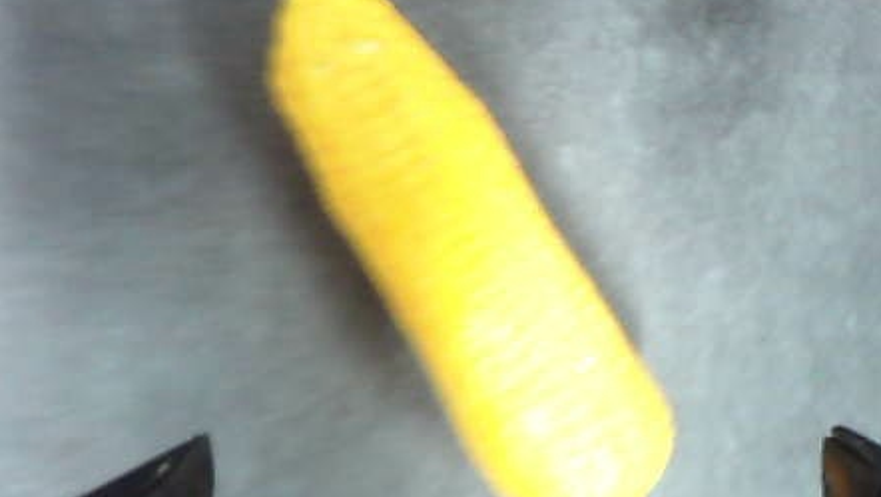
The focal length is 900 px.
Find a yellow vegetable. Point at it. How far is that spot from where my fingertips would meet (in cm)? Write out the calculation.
Where the fingertips would meet: pixel (520, 461), depth ~ 13.3 cm
Yellow vegetable: pixel (557, 408), depth ~ 19.5 cm
Ahead = object depth - fingertip depth = 19.5 - 13.3 = 6.2 cm
Right of the fingertips ~ 0.8 cm
Down from the fingertips ~ 0.1 cm
Total distance = sqrt(ahead**2 + right**2 + down**2) = sqrt(6.2**2 + 0.8**2 + 0.1**2) = 6.3 cm
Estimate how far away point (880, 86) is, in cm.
24.9
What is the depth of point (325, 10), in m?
0.189
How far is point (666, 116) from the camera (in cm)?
23.5
